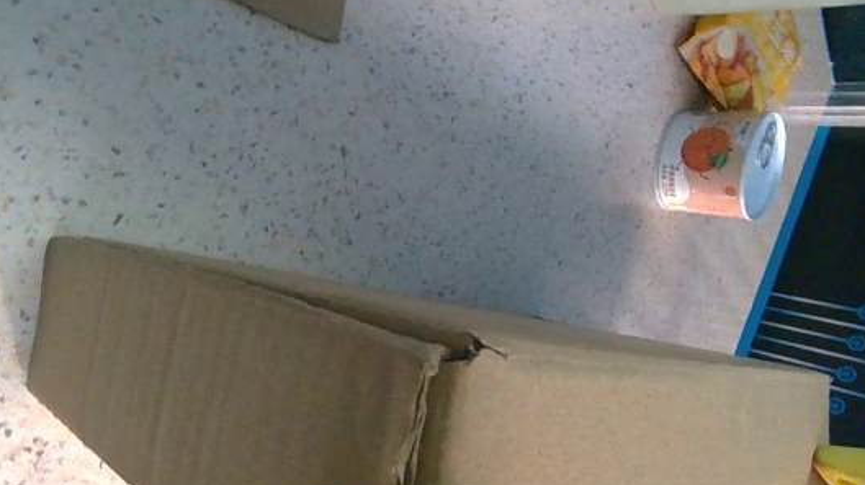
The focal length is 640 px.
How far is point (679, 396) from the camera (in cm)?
14.3
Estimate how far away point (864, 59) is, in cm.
71.1
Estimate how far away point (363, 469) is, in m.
0.088
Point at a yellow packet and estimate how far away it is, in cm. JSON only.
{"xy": [743, 56], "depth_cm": 45.6}
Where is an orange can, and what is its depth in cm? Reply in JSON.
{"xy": [721, 159], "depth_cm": 42.7}
